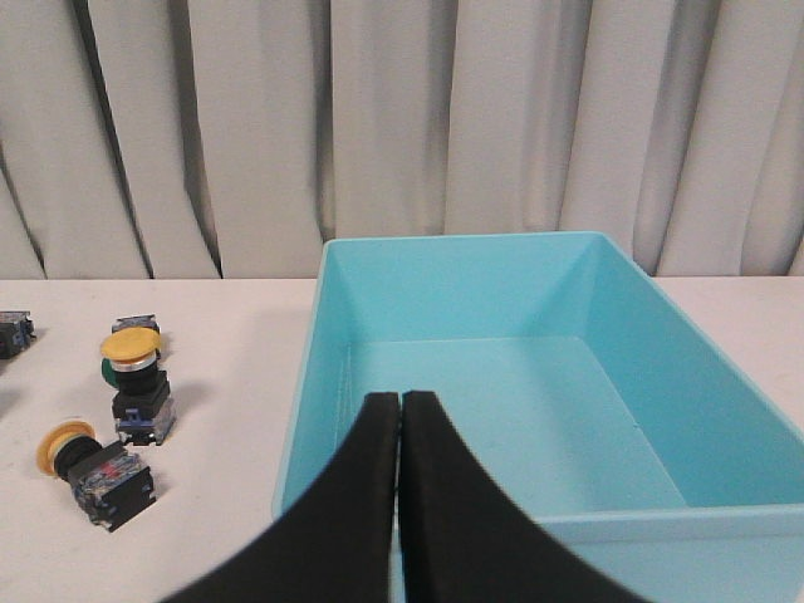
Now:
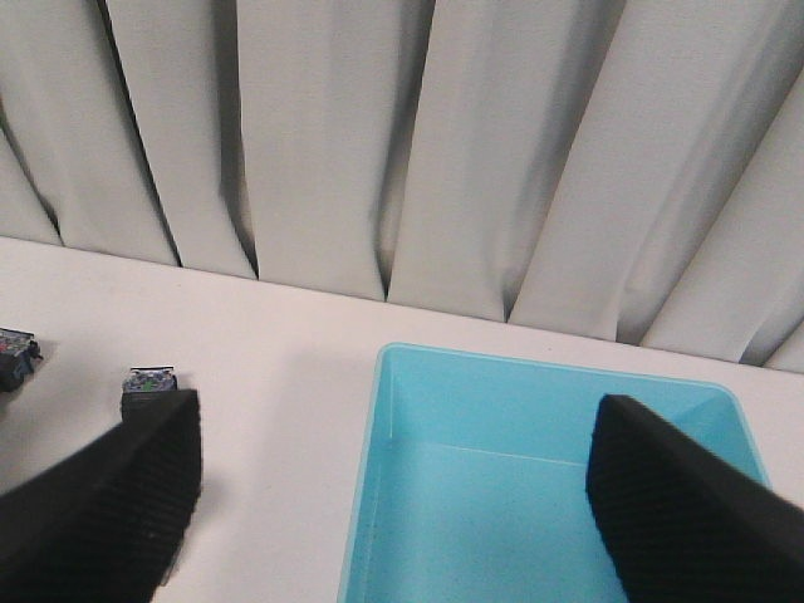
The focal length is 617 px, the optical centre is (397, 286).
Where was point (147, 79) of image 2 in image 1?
[124, 88]
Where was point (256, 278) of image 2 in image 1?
[220, 275]
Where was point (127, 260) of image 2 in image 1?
[105, 279]
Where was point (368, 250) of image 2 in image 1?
[313, 225]
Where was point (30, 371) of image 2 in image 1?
[26, 343]
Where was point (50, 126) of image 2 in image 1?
[43, 149]
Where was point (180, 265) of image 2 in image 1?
[152, 277]
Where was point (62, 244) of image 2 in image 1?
[46, 277]
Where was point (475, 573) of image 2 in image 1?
hidden
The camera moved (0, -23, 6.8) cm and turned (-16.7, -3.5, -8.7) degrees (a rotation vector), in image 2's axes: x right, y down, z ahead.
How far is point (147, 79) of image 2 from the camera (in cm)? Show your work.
Match in image 1: (124, 88)
Lens distortion: small
With the camera's turn undone = (124, 88) rotated by (16.7, 3.5, 8.7) degrees = (180, -173)
Disparity in y = -173 − 79 = -252 px
Pixels from centre = -173 − 286 = -459 px
Depth = (focal length × move down − pixels from centre × move ahead) / disparity = (617 × (-23) − (-459) × 6.8) / (-252) = (-14191 − (-3121.2)) / (-252) = -11069.8 / (-252) = 43.9 cm
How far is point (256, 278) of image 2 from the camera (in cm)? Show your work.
Match in image 1: (220, 275)
Lens distortion: small
With the camera's turn undone = (220, 275) rotated by (16.7, 3.5, 8.7) degrees = (270, 66)
Disparity in y = 66 − 278 = -212 px
Pixels from centre = 66 − 286 = -220 px
Depth = (focal length × move down − pixels from centre × move ahead) / disparity = (617 × (-23) − (-220) × 6.8) / (-212) = (-14191 − (-1496)) / (-212) = -12695 / (-212) = 59.9 cm
